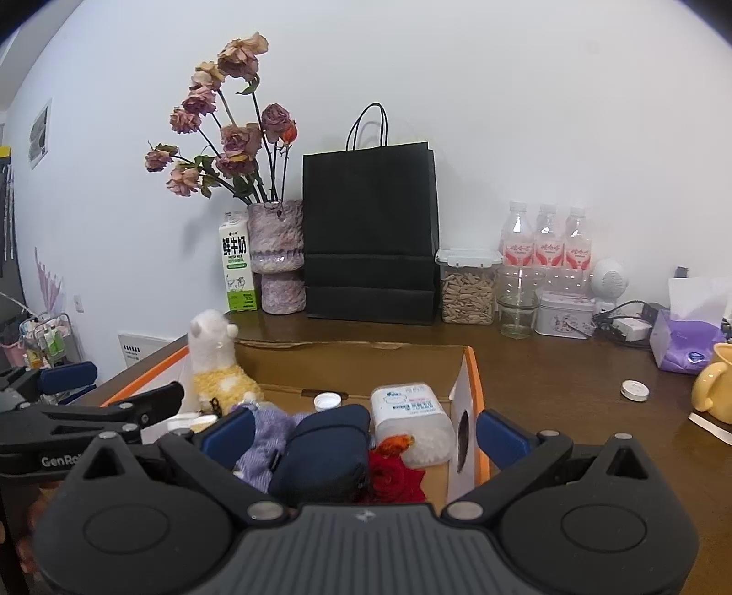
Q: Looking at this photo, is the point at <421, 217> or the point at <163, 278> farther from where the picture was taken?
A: The point at <163, 278>.
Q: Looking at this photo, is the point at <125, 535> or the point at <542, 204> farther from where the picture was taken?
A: The point at <542, 204>.
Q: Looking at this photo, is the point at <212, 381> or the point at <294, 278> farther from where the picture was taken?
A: The point at <294, 278>.
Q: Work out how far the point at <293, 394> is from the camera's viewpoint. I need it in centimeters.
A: 40.4 cm.
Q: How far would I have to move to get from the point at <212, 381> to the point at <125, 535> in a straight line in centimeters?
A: 31.9 cm.
